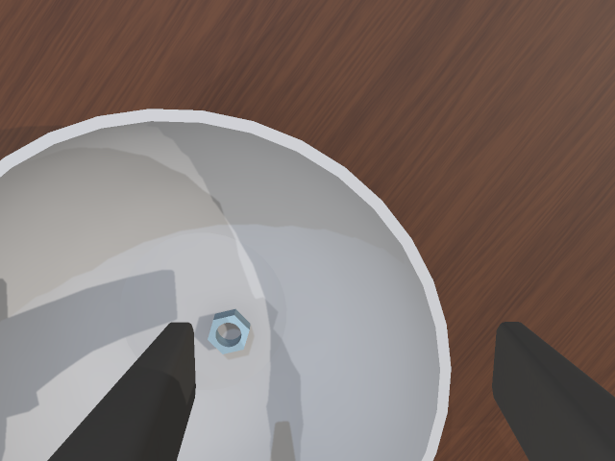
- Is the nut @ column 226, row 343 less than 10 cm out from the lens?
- no
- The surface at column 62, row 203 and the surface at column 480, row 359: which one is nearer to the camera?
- the surface at column 62, row 203
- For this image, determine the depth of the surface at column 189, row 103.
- about 23.2 cm
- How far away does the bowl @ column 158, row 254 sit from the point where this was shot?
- about 23.9 cm
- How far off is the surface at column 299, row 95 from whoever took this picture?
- about 23.2 cm
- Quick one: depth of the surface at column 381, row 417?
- about 22.1 cm
